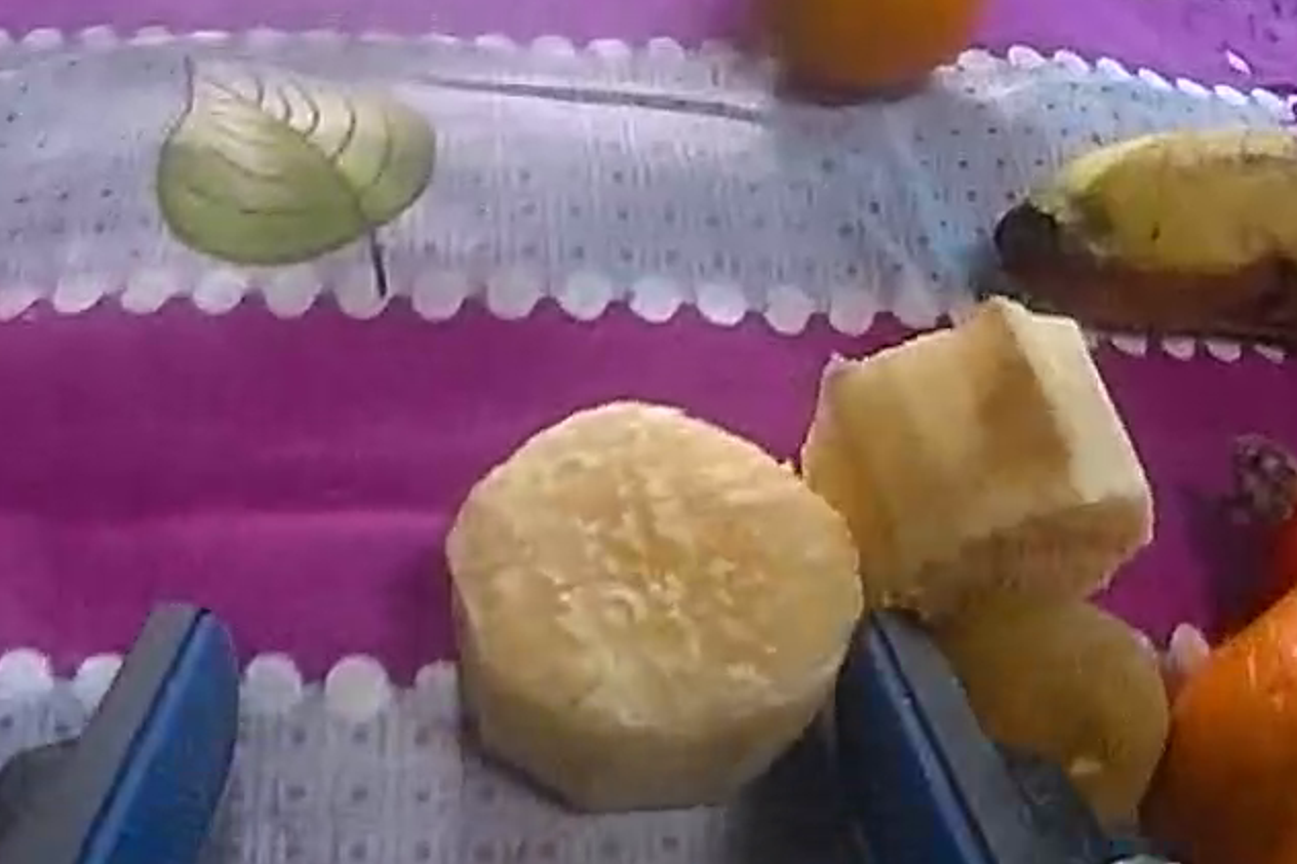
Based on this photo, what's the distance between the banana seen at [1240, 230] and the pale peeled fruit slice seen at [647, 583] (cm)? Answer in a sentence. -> The real-world distance between the banana seen at [1240, 230] and the pale peeled fruit slice seen at [647, 583] is approximately 10.2 cm.
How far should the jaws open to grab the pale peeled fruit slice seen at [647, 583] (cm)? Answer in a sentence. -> The width of the pale peeled fruit slice seen at [647, 583] is 3.7 cm.
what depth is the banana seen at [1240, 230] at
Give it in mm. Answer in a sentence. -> In camera coordinates, the banana seen at [1240, 230] has a depth of 150 mm.
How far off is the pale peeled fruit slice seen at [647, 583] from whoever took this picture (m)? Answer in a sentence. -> Seen from the camera, the pale peeled fruit slice seen at [647, 583] lies at a depth of 0.110 m.
